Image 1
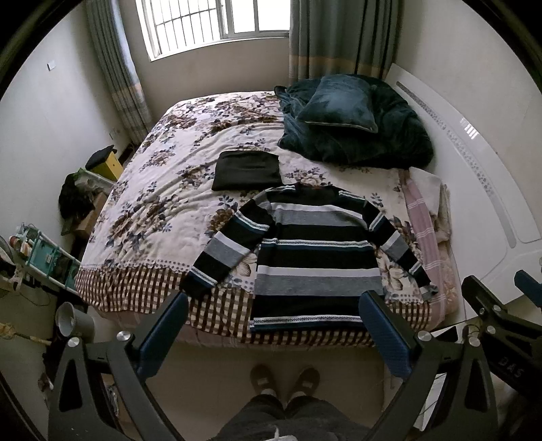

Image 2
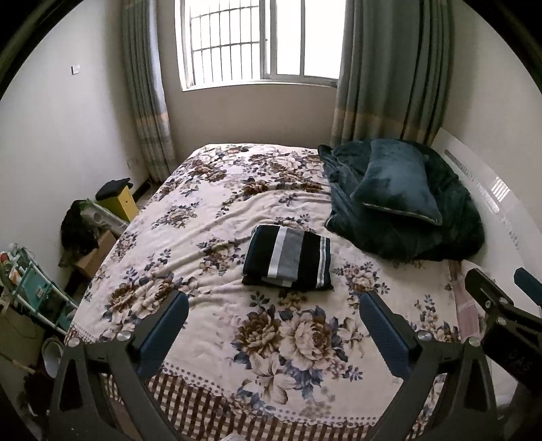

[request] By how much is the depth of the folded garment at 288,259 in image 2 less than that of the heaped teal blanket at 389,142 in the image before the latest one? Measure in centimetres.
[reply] 15.6 centimetres.
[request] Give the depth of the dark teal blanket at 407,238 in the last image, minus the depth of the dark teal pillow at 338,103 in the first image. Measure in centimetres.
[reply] -18.0 centimetres.
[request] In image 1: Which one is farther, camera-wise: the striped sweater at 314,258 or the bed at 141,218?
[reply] The bed.
